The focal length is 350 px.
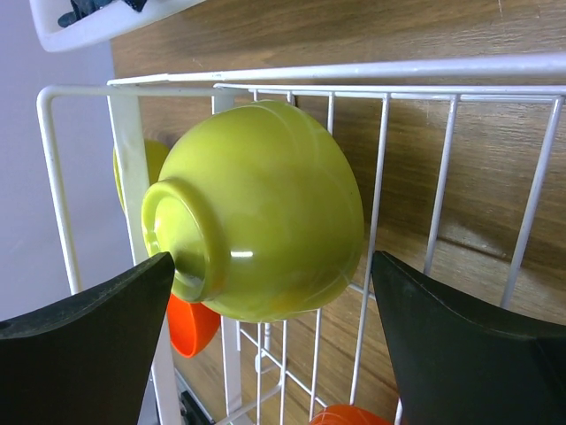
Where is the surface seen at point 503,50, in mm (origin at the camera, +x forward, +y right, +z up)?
(132, 84, 63)

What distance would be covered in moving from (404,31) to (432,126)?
4.6 cm

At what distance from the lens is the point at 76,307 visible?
8.8 cm

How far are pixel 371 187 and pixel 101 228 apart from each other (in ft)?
1.749

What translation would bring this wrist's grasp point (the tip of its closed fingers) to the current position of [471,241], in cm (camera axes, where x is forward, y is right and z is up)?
(0.8, 9.1, 0.7)

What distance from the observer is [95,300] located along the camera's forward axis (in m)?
0.093

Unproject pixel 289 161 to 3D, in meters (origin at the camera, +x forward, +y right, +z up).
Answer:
(0.132, 0.002, 0.020)

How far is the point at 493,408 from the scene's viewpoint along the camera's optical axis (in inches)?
2.60

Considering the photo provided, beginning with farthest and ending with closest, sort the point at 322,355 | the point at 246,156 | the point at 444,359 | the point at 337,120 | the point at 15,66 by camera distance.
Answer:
the point at 15,66
the point at 322,355
the point at 337,120
the point at 246,156
the point at 444,359

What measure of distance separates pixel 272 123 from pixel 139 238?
0.103 meters

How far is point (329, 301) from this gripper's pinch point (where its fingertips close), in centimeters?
3.3

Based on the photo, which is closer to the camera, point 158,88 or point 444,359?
point 444,359

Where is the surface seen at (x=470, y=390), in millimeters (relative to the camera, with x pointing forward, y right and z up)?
(70, 38, -36)

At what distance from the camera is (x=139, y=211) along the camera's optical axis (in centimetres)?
18.5

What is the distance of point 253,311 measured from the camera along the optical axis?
0.143m

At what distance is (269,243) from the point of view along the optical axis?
0.128 metres

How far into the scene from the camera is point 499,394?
0.205 feet

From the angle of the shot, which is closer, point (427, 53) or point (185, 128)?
point (427, 53)

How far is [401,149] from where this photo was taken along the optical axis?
17.4 centimetres

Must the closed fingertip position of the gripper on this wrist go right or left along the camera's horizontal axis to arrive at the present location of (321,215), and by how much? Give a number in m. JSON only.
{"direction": "right", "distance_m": 0.020}

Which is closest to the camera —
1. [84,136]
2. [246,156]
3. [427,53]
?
[246,156]

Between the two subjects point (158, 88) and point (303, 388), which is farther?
point (303, 388)

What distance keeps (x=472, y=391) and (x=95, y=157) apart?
1.965 feet

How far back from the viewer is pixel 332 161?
0.138 meters

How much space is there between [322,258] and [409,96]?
90 millimetres

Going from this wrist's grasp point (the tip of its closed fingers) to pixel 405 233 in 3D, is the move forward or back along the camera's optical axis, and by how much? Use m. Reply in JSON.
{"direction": "forward", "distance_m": 0.034}

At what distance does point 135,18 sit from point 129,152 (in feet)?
0.220
